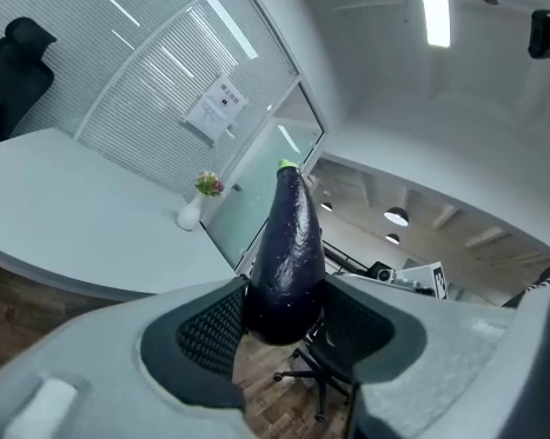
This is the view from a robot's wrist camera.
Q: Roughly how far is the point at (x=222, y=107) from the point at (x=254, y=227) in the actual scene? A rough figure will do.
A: about 1.4 m
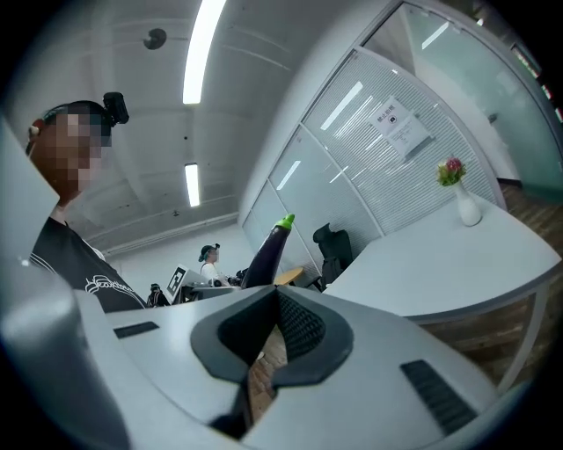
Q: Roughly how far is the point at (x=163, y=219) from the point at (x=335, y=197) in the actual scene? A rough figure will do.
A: about 4.5 m
